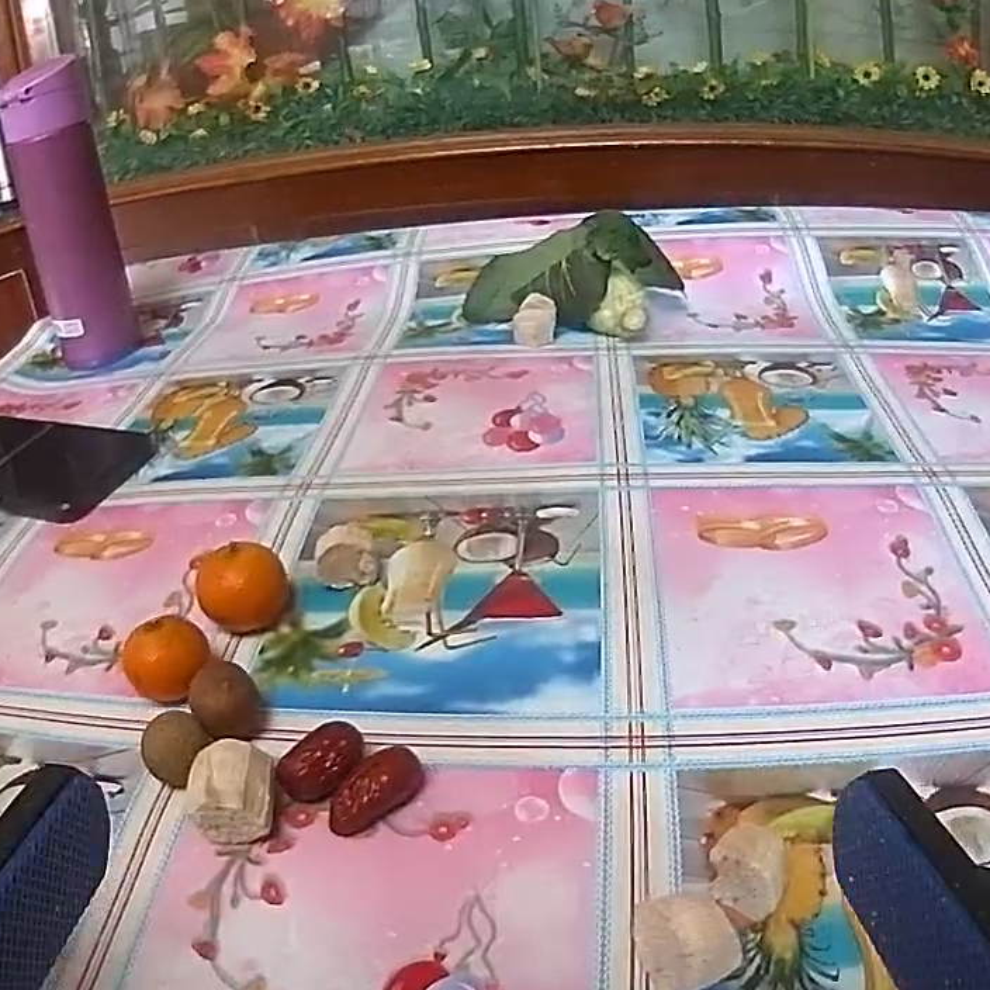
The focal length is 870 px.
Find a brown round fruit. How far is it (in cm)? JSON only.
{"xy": [227, 703], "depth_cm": 26.2}
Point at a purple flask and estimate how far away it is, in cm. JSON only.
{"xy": [47, 107], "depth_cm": 47.4}
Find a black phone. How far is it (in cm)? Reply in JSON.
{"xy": [7, 463], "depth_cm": 43.5}
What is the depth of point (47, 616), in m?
0.338
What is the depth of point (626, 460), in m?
0.391
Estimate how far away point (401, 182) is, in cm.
129.4
